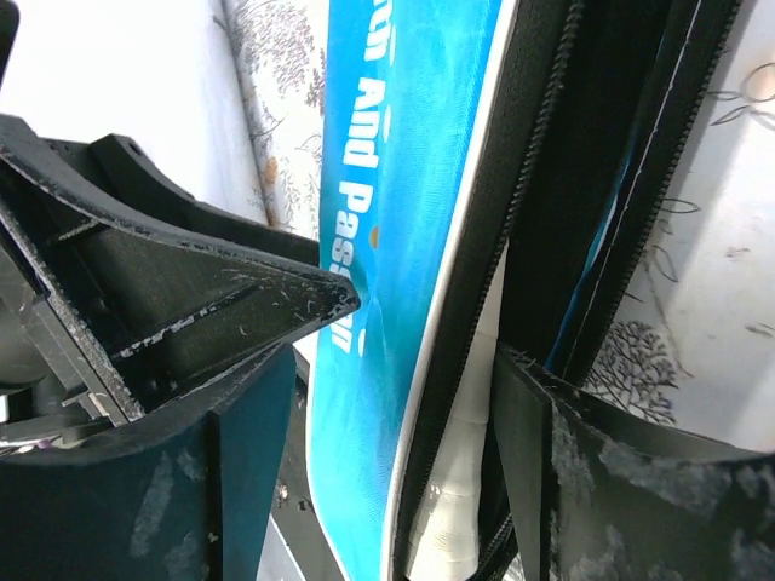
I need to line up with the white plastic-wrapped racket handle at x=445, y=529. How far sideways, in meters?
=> Right 0.017 m.
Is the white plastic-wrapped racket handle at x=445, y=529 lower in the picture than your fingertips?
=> Yes.
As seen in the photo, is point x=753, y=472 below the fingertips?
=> Yes.
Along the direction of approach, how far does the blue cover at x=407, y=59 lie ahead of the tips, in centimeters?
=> 5.2 cm.
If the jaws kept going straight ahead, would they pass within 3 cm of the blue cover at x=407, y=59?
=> No.
